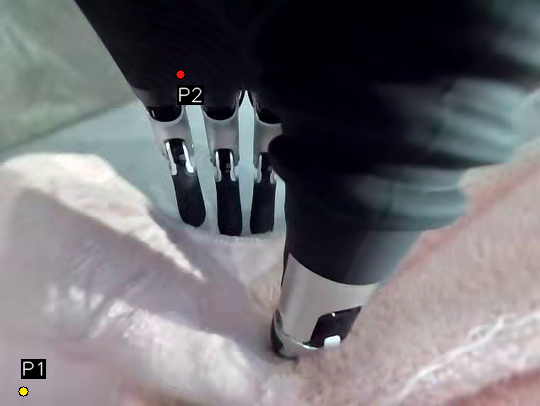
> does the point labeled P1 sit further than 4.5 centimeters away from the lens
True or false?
true
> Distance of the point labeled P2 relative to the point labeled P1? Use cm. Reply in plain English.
I get 15.7 centimeters.
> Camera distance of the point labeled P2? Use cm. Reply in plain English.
Around 7.4 centimeters.
